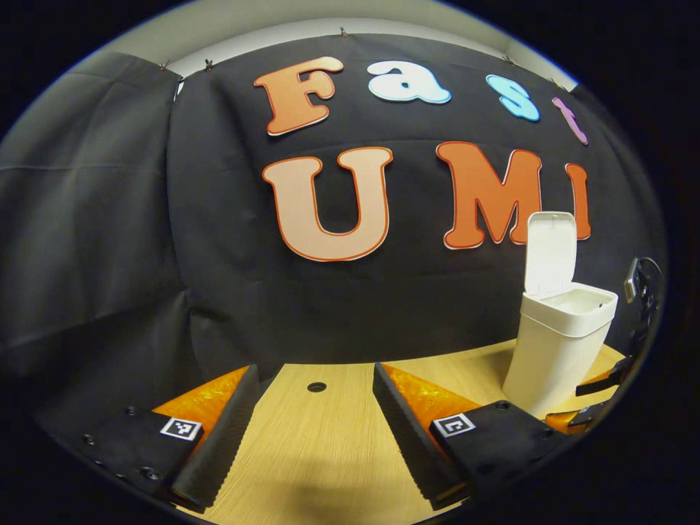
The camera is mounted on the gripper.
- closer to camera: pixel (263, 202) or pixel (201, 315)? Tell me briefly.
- Looking at pixel (263, 202) and pixel (201, 315), the camera sits closer to pixel (201, 315).
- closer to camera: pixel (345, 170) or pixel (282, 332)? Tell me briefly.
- Looking at pixel (345, 170) and pixel (282, 332), the camera sits closer to pixel (345, 170).
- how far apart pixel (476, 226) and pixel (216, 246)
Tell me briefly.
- The distance of pixel (476, 226) from pixel (216, 246) is about 67.1 cm.
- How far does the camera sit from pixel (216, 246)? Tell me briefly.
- Pixel (216, 246) has a depth from the camera of 52.7 cm.
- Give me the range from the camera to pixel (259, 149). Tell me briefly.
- Pixel (259, 149) lies at roughly 54.7 cm from the camera.
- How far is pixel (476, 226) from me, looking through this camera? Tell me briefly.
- Along the camera's viewing axis, pixel (476, 226) is 53.5 cm out.
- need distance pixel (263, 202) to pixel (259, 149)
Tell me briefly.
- A straight line from pixel (263, 202) to pixel (259, 149) would be 18.0 cm long.
